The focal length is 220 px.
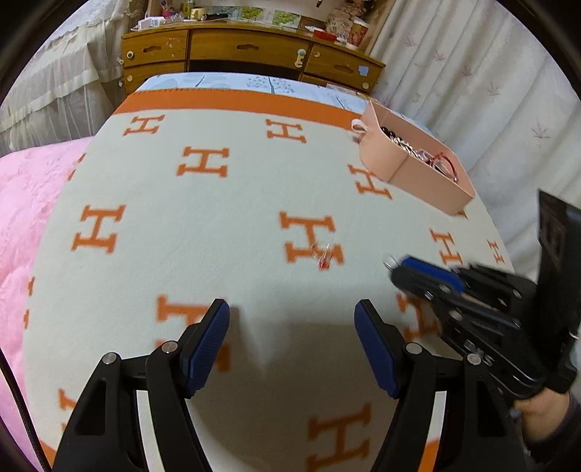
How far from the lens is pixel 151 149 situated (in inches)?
6.94

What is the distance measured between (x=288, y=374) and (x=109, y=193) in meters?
0.198

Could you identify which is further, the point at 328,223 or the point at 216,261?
the point at 328,223

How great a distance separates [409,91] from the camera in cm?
65.2

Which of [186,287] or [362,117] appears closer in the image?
[186,287]

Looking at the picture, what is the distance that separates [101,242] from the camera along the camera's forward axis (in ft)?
0.400

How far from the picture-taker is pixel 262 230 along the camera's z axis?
162mm

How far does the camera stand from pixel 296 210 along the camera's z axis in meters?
0.179

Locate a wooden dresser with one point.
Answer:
(250, 50)

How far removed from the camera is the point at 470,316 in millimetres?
95

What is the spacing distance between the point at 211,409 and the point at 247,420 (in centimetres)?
2.1

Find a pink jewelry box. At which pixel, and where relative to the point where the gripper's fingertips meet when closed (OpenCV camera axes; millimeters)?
(410, 171), offset (138, -120, 86)

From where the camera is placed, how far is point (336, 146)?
0.248m

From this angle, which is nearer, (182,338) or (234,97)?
(182,338)

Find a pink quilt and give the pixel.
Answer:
(22,203)

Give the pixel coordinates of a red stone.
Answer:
[324,254]

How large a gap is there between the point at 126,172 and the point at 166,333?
149 mm

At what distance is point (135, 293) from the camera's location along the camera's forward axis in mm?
115

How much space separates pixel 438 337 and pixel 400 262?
0.258 ft

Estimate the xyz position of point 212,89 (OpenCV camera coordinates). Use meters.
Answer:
(-0.118, -0.241, 0.265)

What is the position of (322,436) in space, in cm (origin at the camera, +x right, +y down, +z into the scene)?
(2.0, 11.7, 9.9)
